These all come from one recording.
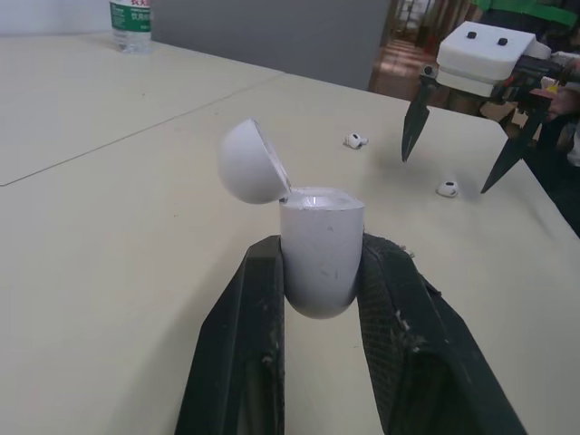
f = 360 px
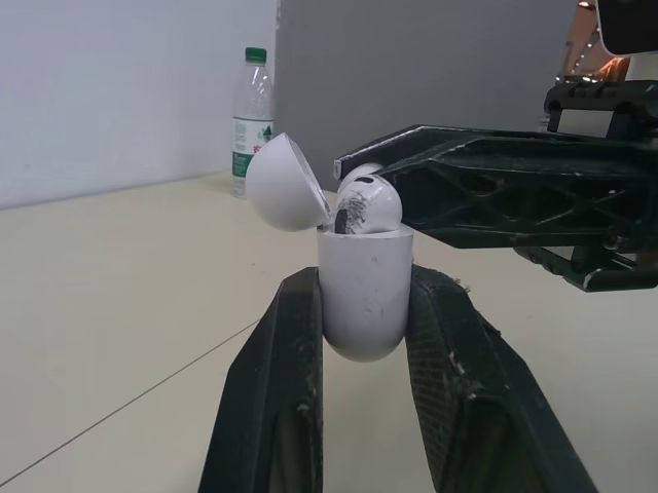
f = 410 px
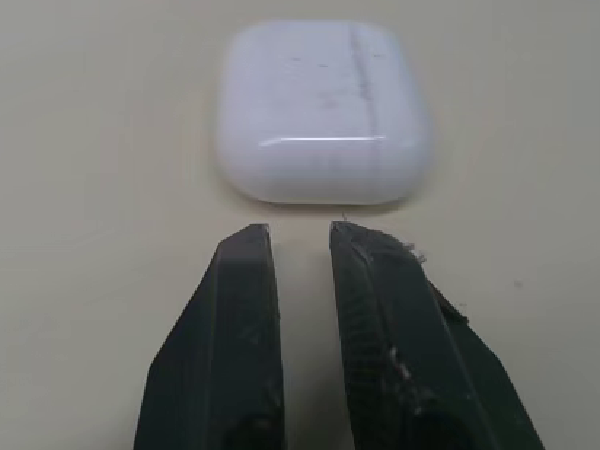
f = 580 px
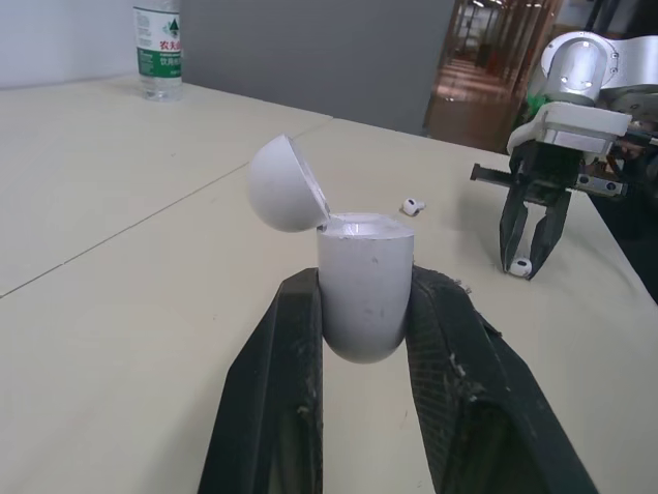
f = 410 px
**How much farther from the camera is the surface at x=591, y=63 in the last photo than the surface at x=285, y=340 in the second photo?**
23.5 centimetres

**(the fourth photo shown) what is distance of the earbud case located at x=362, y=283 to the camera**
about 7.8 centimetres

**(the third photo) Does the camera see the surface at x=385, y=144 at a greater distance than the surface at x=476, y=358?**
yes

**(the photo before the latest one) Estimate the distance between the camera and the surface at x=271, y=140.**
about 10.3 centimetres

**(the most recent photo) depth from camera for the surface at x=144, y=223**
about 31.7 centimetres

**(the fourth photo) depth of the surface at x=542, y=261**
about 31.0 centimetres

